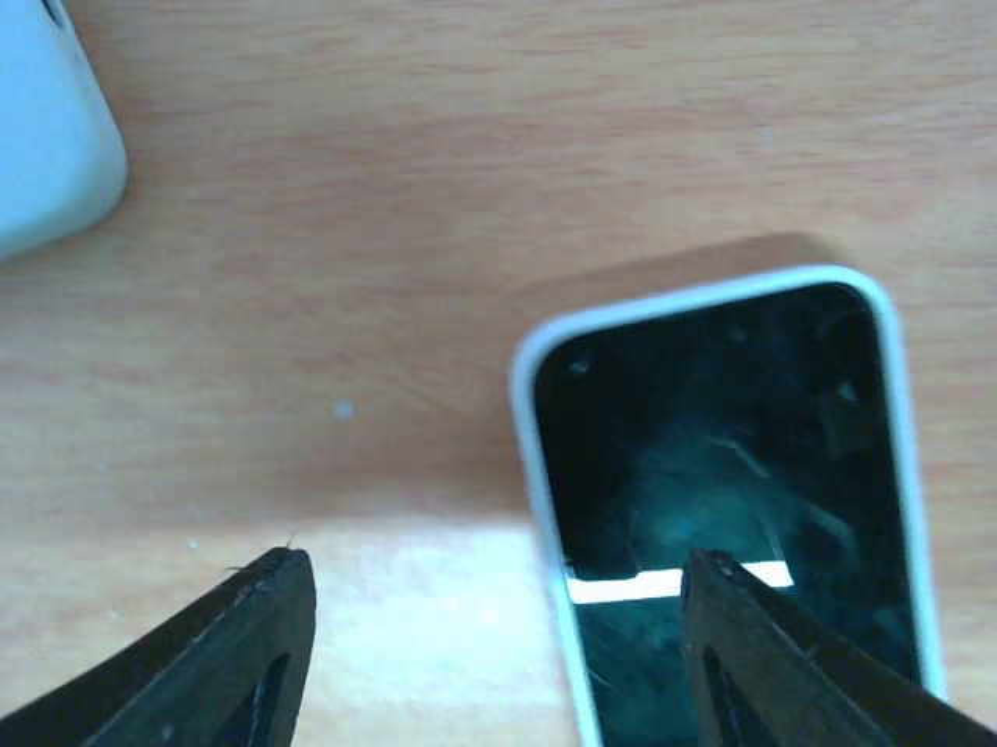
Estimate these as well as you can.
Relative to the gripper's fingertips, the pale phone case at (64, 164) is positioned 7.7 centimetres to the left, 5.8 centimetres up and 3.9 centimetres forward.
